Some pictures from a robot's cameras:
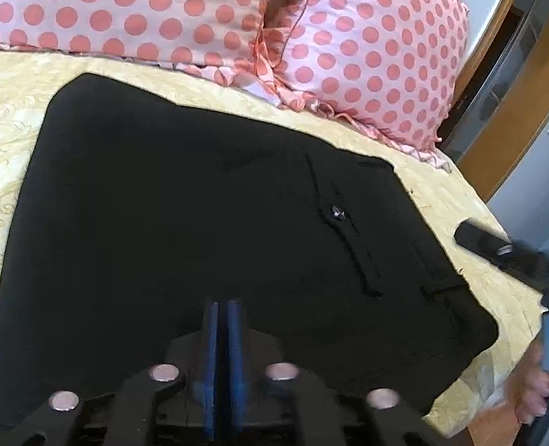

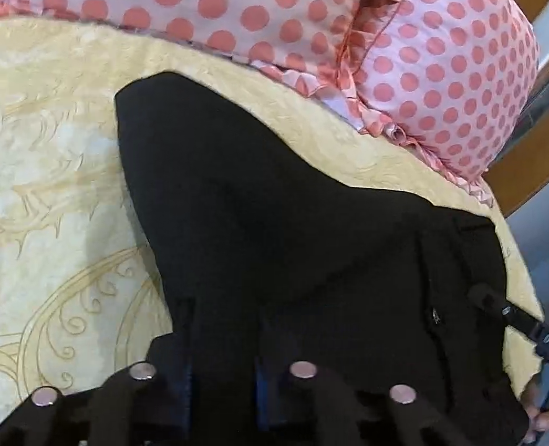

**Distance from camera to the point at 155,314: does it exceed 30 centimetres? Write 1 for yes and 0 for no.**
0

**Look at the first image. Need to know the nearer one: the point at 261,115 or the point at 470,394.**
the point at 470,394

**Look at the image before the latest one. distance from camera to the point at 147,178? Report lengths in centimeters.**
18.0 centimetres

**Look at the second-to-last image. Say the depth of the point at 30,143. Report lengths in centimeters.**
17.4 centimetres

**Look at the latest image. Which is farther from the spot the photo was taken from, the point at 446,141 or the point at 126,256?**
the point at 446,141

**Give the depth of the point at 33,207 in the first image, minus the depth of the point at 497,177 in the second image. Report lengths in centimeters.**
-130.3 centimetres

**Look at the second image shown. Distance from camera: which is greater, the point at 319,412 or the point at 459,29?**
the point at 459,29

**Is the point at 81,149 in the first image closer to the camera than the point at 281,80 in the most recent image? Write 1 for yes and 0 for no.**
1

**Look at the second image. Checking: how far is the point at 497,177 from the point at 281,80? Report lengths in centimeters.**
164.2 centimetres

